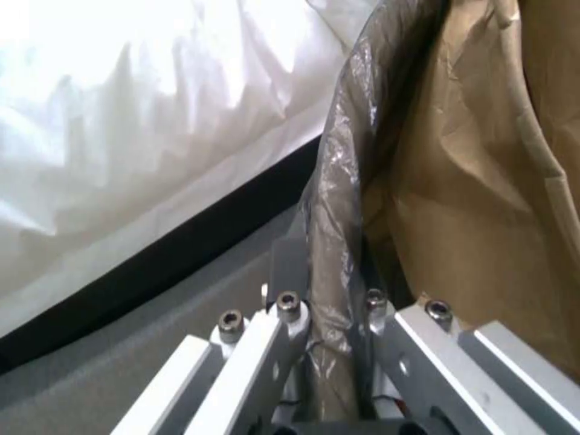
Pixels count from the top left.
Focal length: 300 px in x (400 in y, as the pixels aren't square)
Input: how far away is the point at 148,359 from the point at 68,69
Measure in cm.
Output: Best guess: 30.4 cm.
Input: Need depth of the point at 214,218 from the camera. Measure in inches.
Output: Looks like 17.0 in.
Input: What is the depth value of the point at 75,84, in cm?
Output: I'd say 27.0 cm.
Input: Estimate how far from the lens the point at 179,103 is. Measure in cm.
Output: It's about 32.1 cm away.
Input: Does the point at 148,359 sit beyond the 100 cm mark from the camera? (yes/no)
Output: no
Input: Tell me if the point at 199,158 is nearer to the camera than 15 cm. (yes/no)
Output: no
